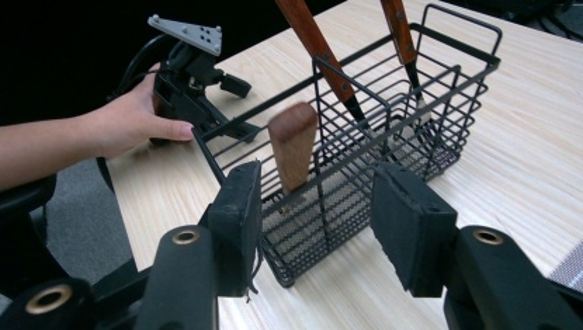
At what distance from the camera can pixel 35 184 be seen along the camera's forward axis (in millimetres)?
327

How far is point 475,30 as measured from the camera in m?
0.460

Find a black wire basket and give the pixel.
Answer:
[357, 136]

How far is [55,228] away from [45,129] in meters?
1.145

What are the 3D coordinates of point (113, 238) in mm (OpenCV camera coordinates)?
(-659, 270, 1121)

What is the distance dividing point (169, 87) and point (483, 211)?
13.35 inches

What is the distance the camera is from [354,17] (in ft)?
1.791

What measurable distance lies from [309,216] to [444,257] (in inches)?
9.21

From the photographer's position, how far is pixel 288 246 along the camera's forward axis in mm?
286

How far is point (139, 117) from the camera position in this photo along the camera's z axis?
331 millimetres

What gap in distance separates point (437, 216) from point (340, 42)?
481 mm

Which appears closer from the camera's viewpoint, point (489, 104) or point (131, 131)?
point (131, 131)

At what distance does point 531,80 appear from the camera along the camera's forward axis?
1.221 feet

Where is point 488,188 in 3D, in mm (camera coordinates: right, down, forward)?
(188, 23, 290)

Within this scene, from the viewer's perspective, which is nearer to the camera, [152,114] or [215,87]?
[152,114]

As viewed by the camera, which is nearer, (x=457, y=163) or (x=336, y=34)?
(x=457, y=163)

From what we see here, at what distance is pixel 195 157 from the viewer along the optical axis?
38.4 centimetres

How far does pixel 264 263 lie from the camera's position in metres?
0.279
